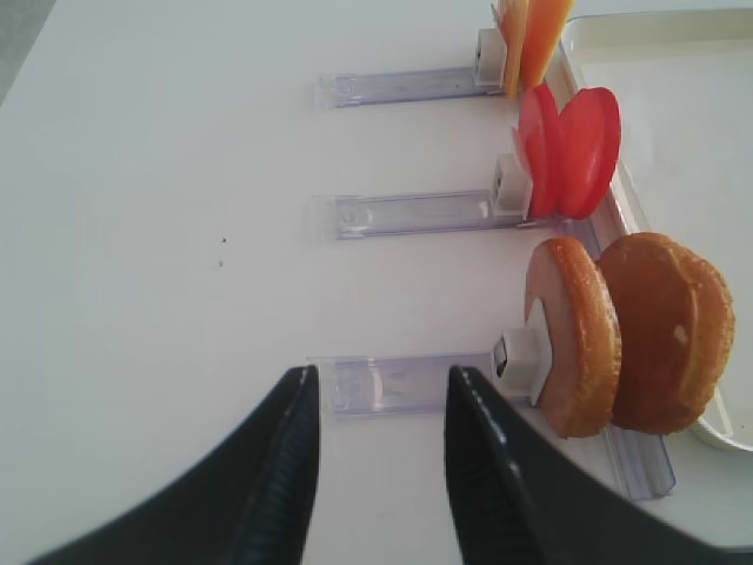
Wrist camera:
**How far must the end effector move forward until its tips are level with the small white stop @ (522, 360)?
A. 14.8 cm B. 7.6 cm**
A. 14.8 cm

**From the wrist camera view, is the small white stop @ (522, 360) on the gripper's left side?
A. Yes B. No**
B. No

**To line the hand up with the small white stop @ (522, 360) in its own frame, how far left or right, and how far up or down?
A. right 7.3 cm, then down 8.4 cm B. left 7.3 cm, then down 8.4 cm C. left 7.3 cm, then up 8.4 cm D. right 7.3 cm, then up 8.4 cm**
A. right 7.3 cm, then down 8.4 cm

